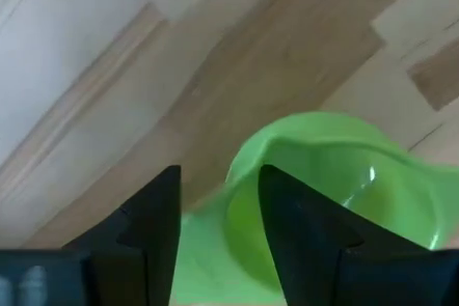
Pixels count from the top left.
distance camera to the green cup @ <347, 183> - 11 cm
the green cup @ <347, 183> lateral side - Right
